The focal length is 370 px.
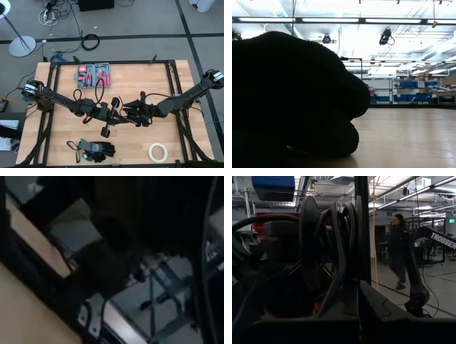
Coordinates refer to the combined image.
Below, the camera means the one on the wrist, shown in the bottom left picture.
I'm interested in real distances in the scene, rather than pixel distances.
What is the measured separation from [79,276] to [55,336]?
10.8cm

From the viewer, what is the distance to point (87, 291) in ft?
2.087

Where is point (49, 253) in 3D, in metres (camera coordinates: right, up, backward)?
(-0.111, 0.009, -0.717)

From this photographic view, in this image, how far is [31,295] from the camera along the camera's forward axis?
606 mm

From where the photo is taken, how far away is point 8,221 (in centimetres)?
59.8

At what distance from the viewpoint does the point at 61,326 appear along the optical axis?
620 mm

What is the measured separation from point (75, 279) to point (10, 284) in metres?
0.104

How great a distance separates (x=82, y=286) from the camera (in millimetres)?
634

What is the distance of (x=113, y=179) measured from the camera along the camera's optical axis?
124 millimetres

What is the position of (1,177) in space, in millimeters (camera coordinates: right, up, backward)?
(-149, 113, -561)

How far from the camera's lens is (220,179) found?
0.125 metres

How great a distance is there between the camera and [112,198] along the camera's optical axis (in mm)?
128
